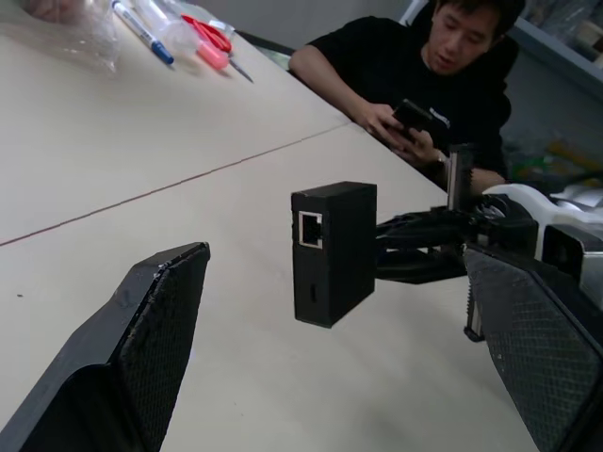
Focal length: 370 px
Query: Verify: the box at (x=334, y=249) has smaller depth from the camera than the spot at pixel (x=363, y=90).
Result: Yes
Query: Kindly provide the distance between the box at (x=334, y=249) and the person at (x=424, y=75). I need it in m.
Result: Around 0.961 m
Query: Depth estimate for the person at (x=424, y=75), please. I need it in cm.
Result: Around 95.0 cm
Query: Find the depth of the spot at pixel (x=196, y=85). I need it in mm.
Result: Around 419 mm
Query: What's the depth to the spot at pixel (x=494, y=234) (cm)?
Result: Around 17.1 cm
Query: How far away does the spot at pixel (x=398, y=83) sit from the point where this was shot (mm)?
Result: Around 950 mm
